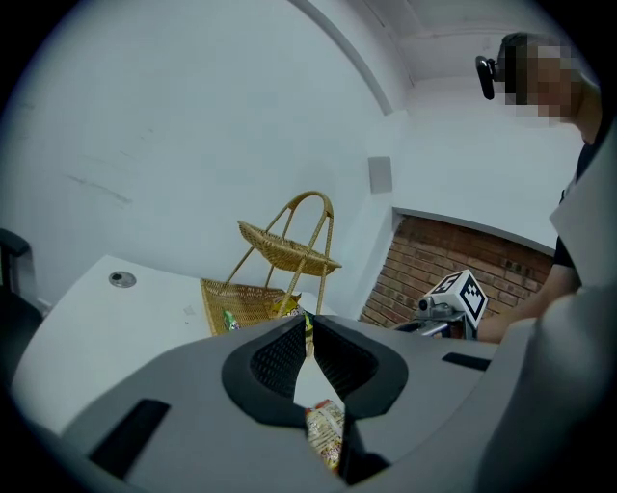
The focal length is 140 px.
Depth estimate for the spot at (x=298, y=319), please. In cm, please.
9.9 cm
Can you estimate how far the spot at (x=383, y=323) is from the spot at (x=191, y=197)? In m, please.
1.123 m
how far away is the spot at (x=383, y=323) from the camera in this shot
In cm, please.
80.1 cm
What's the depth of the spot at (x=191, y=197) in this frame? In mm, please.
352 mm
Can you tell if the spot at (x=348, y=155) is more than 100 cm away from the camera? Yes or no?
no
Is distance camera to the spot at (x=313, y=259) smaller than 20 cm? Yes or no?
no
